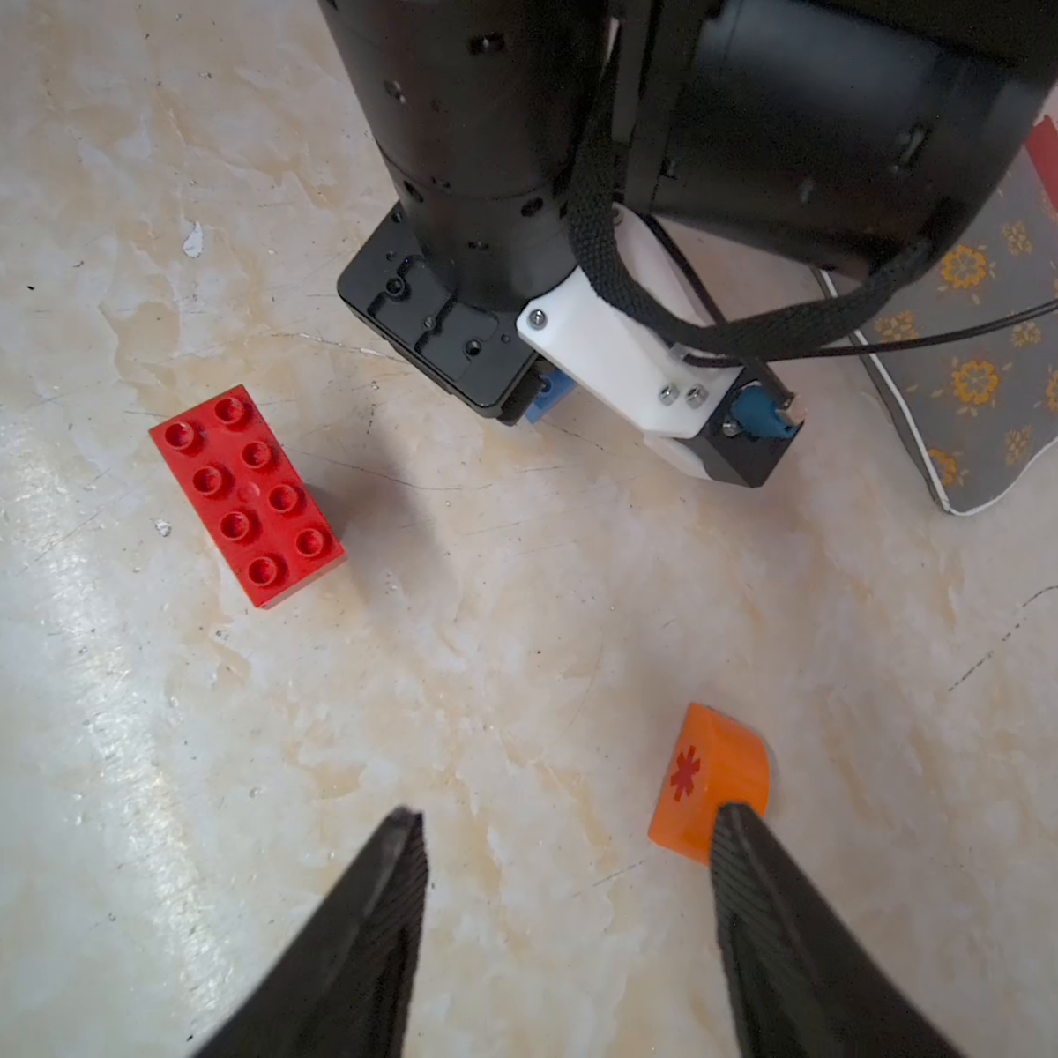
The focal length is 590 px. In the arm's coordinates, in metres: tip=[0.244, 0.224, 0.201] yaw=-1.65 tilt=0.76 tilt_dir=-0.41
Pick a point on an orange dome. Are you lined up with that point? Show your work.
Orange dome: pixel (704, 779)
Where the gripper would land if it went straight down: (444, 740)
Gap right in the picture ≈ 0.113 m
Gap up in the picture ≈ -0.015 m
Picture right, in the arm's axes = (cos(yaw), sin(yaw)) = (cos(-1.65), sin(-1.65)) = (-0.079, -0.997)
Picture up, in the arm's axes = (-sin(yaw), cos(yaw)) = (0.997, -0.079)
Move = gap right · picture right + gap up · picture up = 0.113 · (-0.079, -0.997) + (-0.015) · (0.997, -0.079) = (-0.024, -0.111) m
New position = tip + move = (0.244, 0.224) + (-0.024, -0.111) = (0.220, 0.113) m
Distance to move = √((-0.024)² + (-0.111)²) = 0.114 m
Lined up (within 0.02 m)? 0.114 ≥ 0.02, so no
